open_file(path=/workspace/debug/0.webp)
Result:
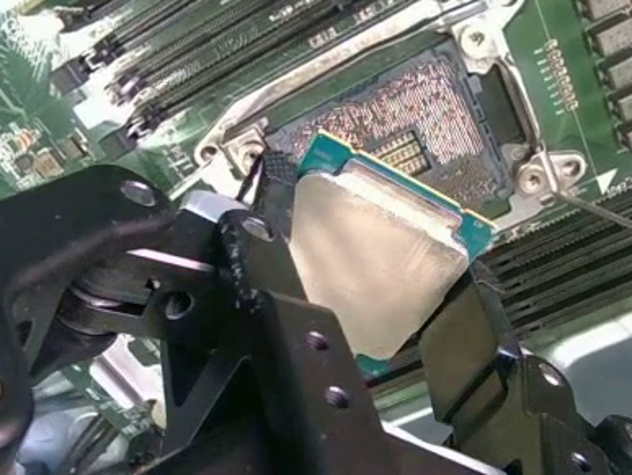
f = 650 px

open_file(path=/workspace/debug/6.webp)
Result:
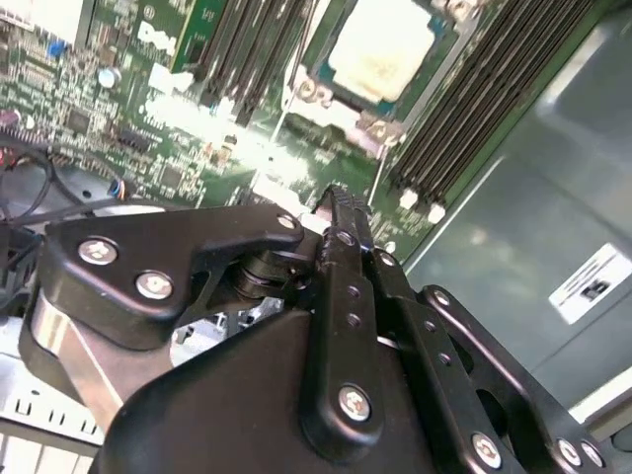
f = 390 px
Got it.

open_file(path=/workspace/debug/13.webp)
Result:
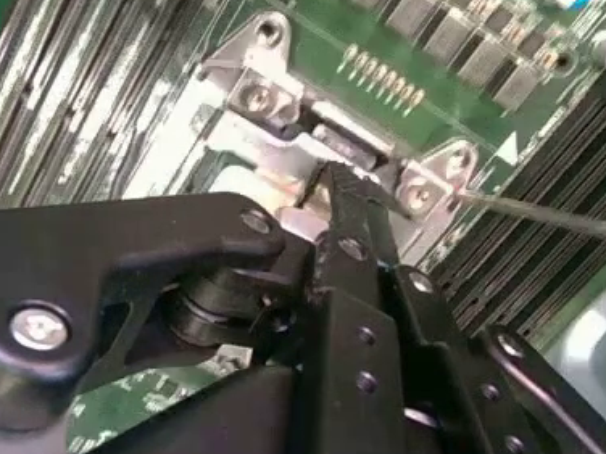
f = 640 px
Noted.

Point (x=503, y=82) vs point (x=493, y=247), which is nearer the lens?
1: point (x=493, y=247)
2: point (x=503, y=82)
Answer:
2
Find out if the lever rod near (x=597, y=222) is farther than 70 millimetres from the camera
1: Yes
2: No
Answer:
1
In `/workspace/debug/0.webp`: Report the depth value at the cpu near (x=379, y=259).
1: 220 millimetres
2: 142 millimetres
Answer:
2
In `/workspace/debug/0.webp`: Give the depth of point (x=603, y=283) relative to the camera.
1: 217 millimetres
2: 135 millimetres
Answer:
1
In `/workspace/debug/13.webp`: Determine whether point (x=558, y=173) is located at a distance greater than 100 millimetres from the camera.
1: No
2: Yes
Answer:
2
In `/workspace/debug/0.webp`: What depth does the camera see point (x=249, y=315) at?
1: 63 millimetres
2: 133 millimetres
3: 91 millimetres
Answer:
3
